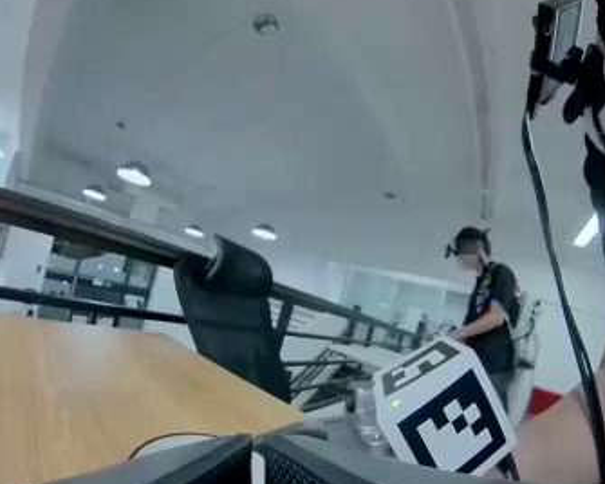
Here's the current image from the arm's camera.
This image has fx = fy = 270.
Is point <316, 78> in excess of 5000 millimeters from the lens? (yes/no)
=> no
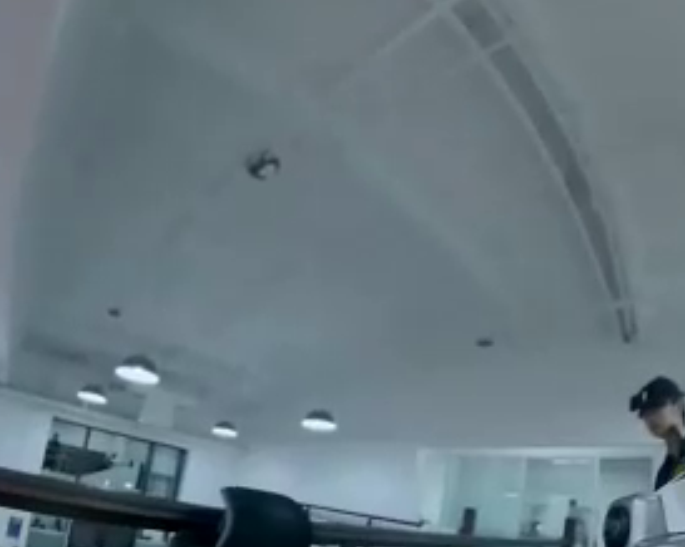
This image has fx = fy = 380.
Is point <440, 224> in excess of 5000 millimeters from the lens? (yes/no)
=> no
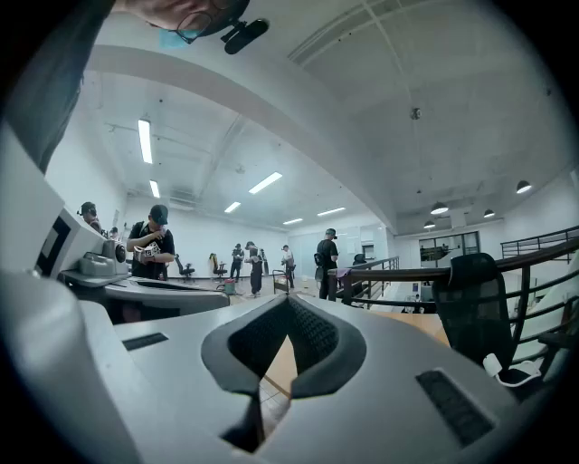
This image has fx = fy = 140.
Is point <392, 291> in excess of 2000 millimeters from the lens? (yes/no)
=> yes
